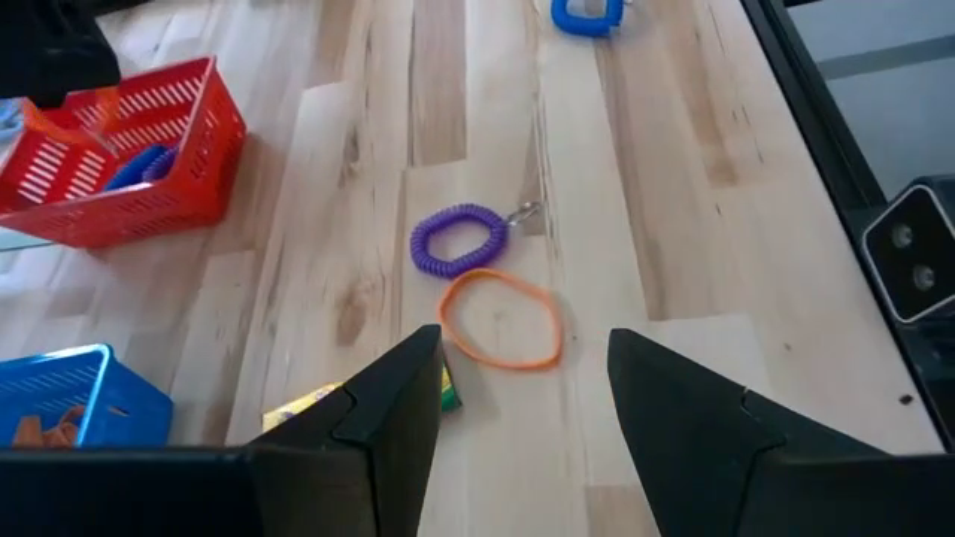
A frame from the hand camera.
With respect to the gripper tips, the lateral displacement of the purple coil at column 463, row 214 is 2.1 centimeters left.
The axial distance from the jaws to the purple coil at column 463, row 214 is 17.7 centimeters.
